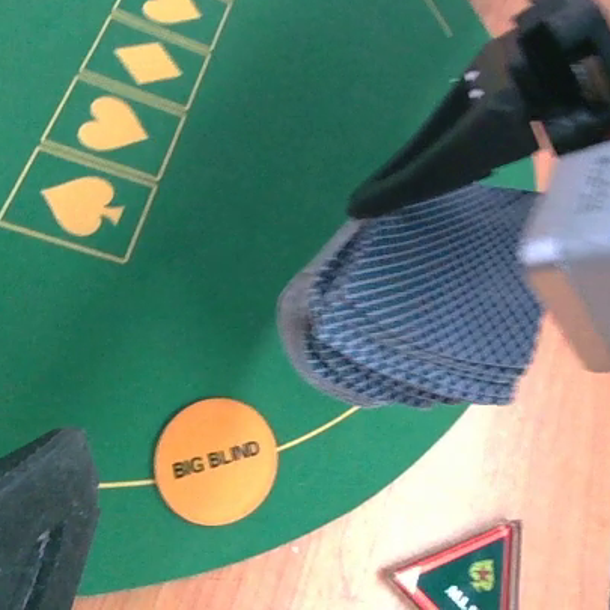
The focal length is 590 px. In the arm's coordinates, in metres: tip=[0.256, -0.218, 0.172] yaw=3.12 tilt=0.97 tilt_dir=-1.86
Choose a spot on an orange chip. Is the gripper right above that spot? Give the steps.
Orange chip: pixel (217, 455)
Where the gripper would land: (210, 519)
Error right in the picture ≈ -0.001 m
Error up in the picture ≈ 0.024 m
Picture right, in the arm's axes = (cos(yaw), sin(yaw)) = (cos(3.12), sin(3.12)) = (-1.000, 0.022)
Picture up, in the arm's axes = (-sin(yaw), cos(yaw)) = (-0.022, -1.000)
Move = error right × picture right + error up × picture up = -0.001 × (-1.000, 0.022) + 0.024 × (-0.022, -1.000) = (0.000, -0.024) m
Target = tip + move = (0.256, -0.218) + (0.000, -0.024) = (0.256, -0.242) m
Length of the move = √(0.000² + (-0.024)²) = 0.024 m
Lined up (within 0.02 m)? 0.024 ≥ 0.02, so no
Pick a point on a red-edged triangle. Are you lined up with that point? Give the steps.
Red-edged triangle: pixel (470, 576)
Where the gripper would land: (210, 519)
Error right in the picture ≈ 0.114 m
Error up in the picture ≈ -0.020 m
Picture right, in the arm's axes = (cos(yaw), sin(yaw)) = (cos(3.12), sin(3.12)) = (-1.000, 0.022)
Picture up, in the arm's axes = (-sin(yaw), cos(yaw)) = (-0.022, -1.000)
Move = error right × picture right + error up × picture up = 0.114 × (-1.000, 0.022) + (-0.020) × (-0.022, -1.000) = (-0.114, 0.023) m
Target = tip + move = (0.256, -0.218) + (-0.114, 0.023) = (0.142, -0.195) m
Length of the move = √((-0.114)² + 0.023²) = 0.116 m
Lined up (within 0.02 m)? 0.116 ≥ 0.02, so no
